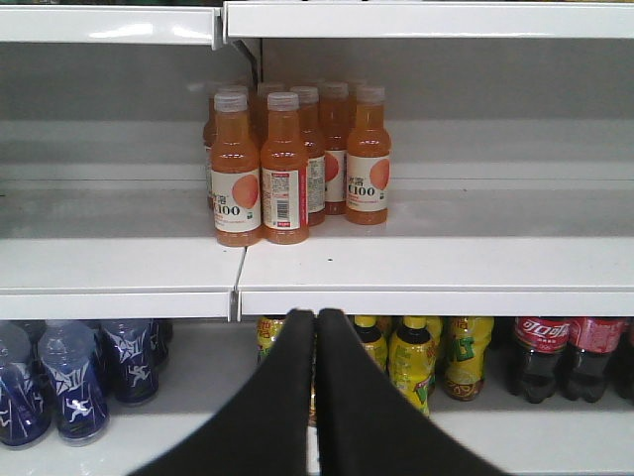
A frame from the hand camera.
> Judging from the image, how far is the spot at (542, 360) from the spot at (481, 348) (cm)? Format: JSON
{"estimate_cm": 9.6}
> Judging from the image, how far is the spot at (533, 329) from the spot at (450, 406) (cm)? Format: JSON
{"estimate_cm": 18.3}
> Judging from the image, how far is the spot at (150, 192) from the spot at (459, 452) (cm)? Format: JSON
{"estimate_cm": 85.7}
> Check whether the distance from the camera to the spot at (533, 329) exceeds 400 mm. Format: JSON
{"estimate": true}
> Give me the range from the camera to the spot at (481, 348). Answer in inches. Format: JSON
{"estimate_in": 30.7}
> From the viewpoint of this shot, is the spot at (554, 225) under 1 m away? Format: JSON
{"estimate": true}
